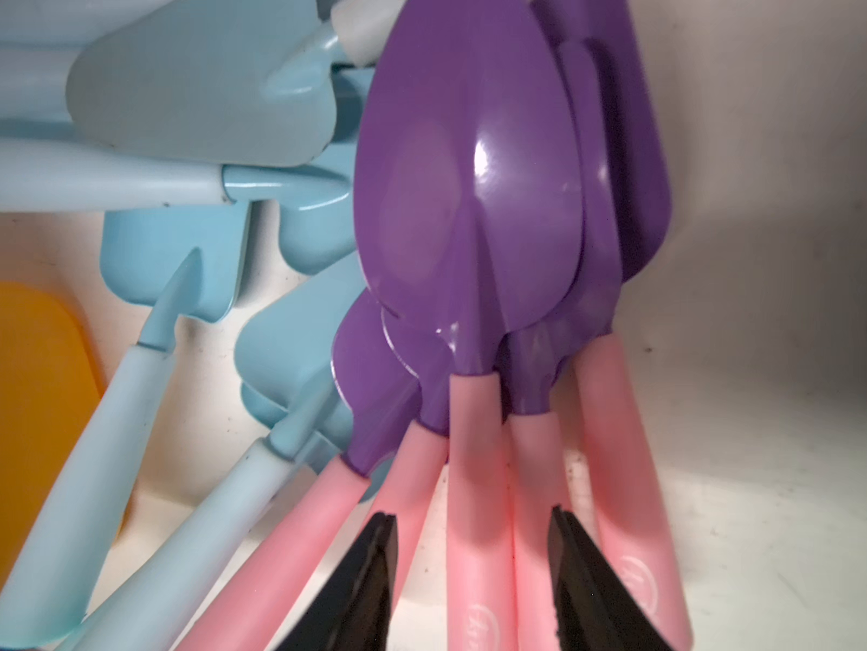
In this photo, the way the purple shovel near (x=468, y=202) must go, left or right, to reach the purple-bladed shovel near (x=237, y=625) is left.
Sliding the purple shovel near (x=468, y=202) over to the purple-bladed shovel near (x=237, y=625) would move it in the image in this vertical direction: down.
